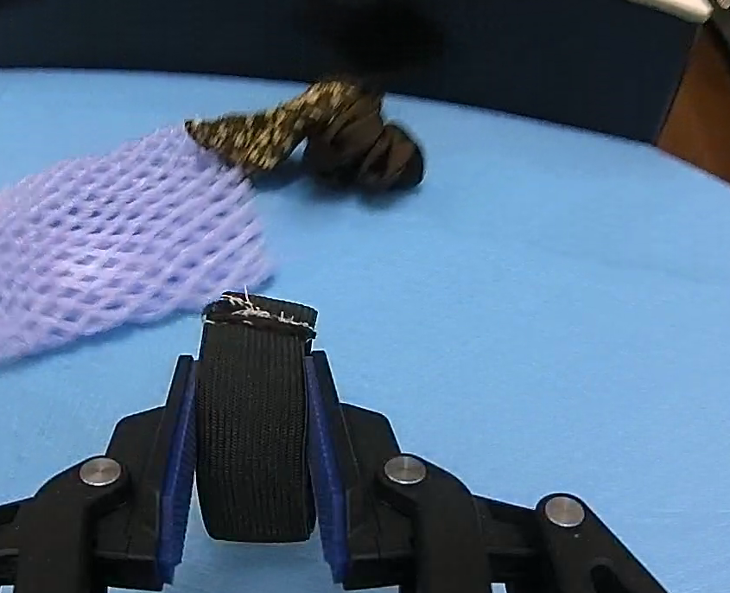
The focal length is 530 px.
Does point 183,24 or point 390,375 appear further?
point 183,24

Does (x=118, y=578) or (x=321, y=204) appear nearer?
(x=118, y=578)

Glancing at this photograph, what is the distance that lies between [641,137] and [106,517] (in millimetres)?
298

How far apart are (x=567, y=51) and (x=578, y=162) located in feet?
0.187

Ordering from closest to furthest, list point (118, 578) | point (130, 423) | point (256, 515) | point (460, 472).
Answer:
point (118, 578)
point (130, 423)
point (256, 515)
point (460, 472)

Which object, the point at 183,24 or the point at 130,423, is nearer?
the point at 130,423

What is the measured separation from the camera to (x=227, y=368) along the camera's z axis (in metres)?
0.115

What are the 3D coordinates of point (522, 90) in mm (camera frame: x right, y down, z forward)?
(87, -104, 257)

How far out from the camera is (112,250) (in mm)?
205

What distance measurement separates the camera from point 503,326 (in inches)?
8.24

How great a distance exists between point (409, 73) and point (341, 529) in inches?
9.64

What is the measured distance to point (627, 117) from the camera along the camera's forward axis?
252 mm

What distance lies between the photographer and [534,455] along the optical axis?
18.1 cm

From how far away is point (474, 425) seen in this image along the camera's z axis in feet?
0.611

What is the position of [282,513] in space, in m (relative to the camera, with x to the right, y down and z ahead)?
(-0.017, 0.050, 0.113)

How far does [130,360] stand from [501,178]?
0.188 m

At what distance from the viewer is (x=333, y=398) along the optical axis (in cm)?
10.2

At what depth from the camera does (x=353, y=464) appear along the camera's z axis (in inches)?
3.30

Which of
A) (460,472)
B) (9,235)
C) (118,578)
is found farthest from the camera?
(9,235)

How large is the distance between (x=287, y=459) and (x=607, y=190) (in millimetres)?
215

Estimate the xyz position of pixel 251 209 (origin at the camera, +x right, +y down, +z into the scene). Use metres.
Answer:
(-0.050, -0.039, 0.232)

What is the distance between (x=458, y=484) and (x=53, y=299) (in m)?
0.182

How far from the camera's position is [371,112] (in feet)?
0.732
